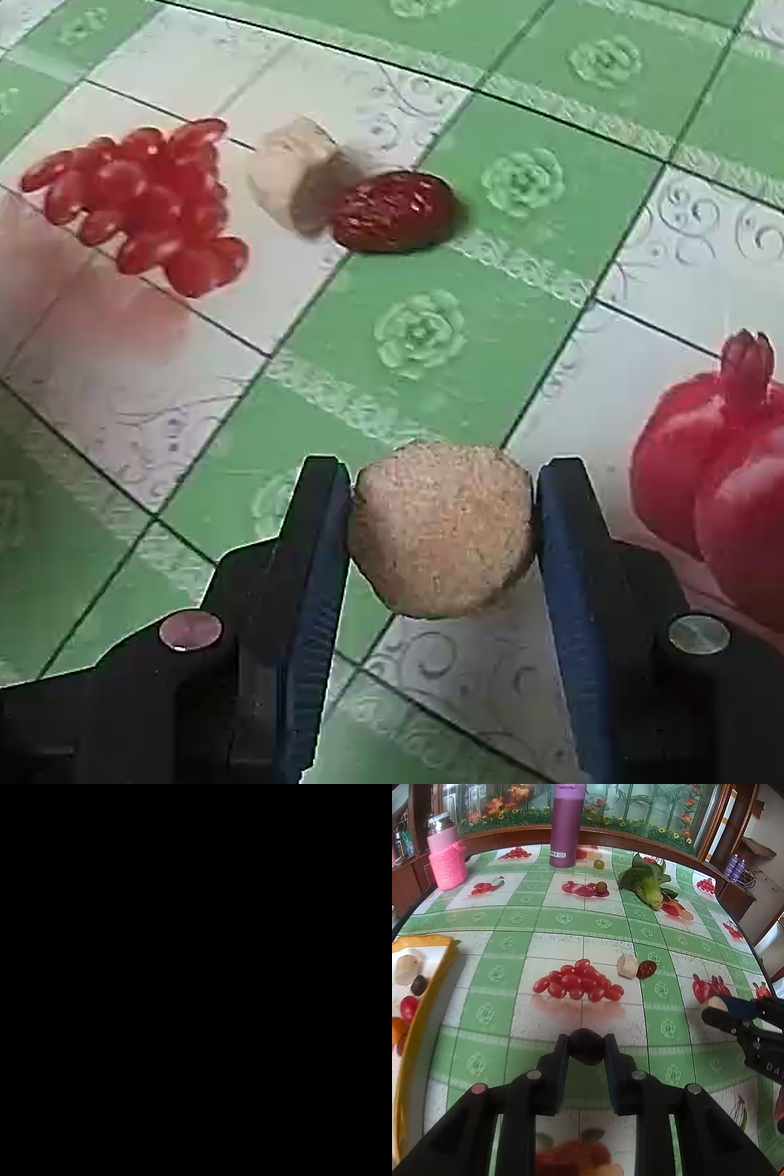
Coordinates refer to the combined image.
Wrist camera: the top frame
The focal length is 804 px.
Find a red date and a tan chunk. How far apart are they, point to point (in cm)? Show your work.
Red date: at (396, 213), depth ≈ 18.8 cm
Tan chunk: at (298, 174), depth ≈ 18.8 cm
Difference across the image ≈ 2.5 cm
Depth difference = 18.8 - 18.8 = 0.0 cm
Distance = √(difference across the image² + depth difference²) = √(2.5² + 0.0²) = 2.5 cm
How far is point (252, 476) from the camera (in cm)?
17.0
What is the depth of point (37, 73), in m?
0.271
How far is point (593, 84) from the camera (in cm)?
22.0
